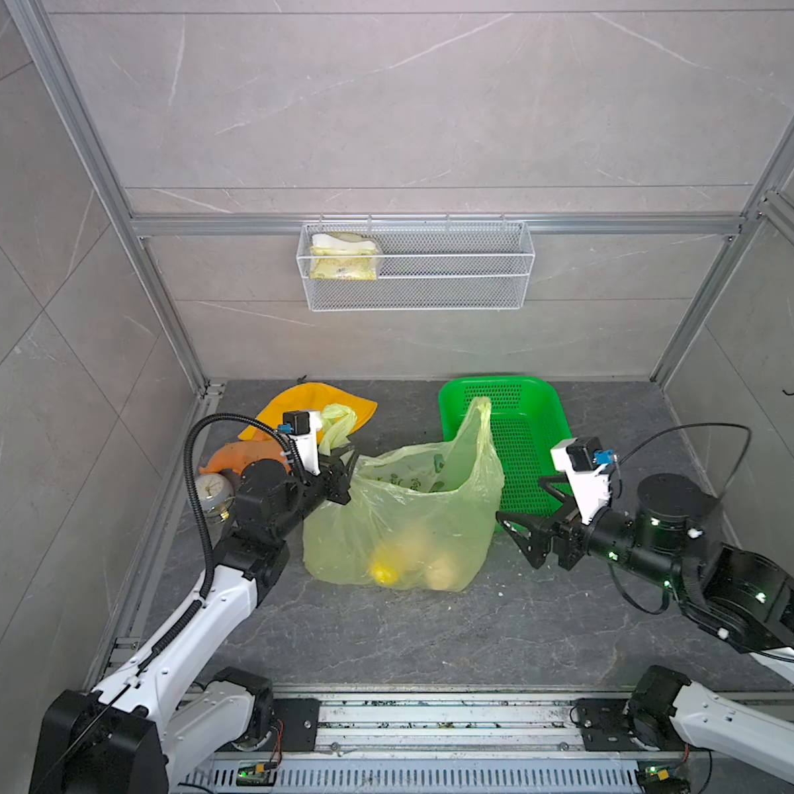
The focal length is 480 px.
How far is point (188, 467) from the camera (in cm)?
58.6
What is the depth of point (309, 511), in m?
0.678
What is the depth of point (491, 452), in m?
0.679
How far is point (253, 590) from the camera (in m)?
0.567
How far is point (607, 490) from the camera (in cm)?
53.0
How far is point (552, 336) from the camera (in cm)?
116.4
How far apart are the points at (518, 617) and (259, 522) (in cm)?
51.7
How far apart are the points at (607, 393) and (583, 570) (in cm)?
48.9
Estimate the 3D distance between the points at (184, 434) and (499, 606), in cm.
84.7
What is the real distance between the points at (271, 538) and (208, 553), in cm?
7.8
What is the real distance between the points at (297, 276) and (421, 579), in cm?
59.3
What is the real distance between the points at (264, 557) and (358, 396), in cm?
64.6
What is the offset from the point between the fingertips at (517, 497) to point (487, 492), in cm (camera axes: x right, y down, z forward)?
-2.7, 0.3, 7.0
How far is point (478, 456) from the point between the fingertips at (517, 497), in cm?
8.3
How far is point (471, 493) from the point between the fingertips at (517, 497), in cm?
8.8
